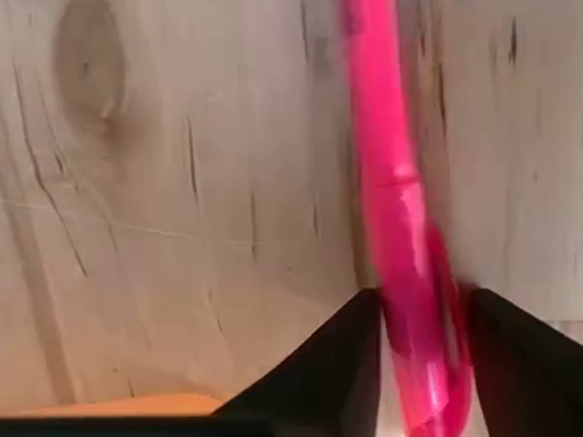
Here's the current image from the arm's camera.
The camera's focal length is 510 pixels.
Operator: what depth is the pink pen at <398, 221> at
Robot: about 101 mm
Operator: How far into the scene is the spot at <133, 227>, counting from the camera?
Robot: about 123 mm
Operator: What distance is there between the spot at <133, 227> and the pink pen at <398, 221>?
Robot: about 61 mm
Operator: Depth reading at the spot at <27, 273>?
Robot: about 134 mm
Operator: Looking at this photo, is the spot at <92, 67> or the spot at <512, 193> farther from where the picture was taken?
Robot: the spot at <92, 67>
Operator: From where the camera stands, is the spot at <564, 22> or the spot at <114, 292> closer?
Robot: the spot at <564, 22>
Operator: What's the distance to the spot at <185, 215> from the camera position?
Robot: about 119 mm
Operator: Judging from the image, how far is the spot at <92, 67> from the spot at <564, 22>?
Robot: about 96 mm
